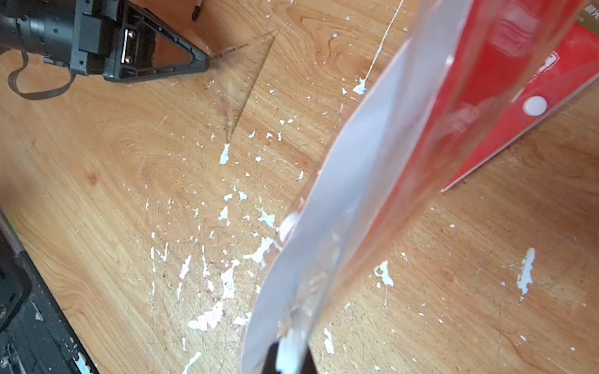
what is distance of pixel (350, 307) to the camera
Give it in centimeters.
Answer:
27.1 centimeters
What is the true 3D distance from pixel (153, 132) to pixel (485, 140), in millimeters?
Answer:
321 millimeters
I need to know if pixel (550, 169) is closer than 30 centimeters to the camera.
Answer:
yes
